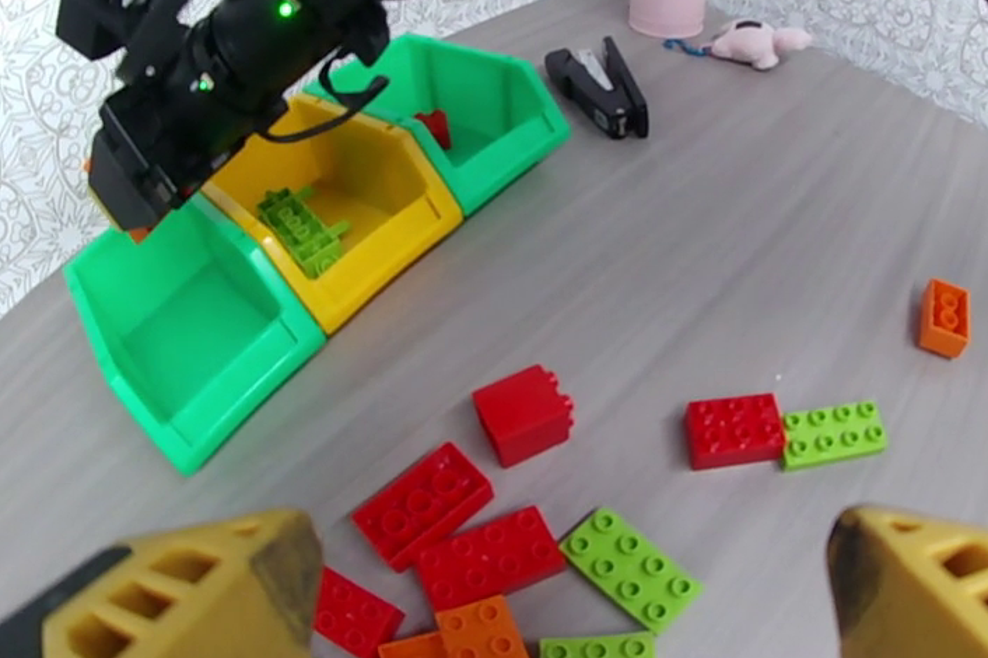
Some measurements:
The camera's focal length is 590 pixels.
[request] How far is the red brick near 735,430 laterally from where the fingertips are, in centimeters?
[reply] The left-right offset of the red brick near 735,430 with respect to the end effector is 8.5 cm to the right.
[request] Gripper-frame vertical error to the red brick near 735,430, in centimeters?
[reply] In gripper coordinates, the vertical correction needed to align with the red brick near 735,430 is 11.3 cm down.
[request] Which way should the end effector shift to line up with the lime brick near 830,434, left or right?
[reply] Compared with the jaws, the lime brick near 830,434 is off to the right.
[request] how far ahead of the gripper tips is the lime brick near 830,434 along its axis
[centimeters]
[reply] Along where the gripper points, the separation between its tips and the lime brick near 830,434 is 14.6 cm.
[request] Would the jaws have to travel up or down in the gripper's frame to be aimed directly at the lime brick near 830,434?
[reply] For pointing at the lime brick near 830,434, the required vertical shift in the gripper frame is down.
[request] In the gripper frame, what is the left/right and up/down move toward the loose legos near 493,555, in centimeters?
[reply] The in-plane displacement from the gripper axis to the loose legos near 493,555 amounts to 3.2 cm to the left and 13.8 cm down.
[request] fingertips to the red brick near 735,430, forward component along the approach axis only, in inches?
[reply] Counting only the direction the gripper points, the red brick near 735,430 is ahead of the jaw tips by 5.8 in.
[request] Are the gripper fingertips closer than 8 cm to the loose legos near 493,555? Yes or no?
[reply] no
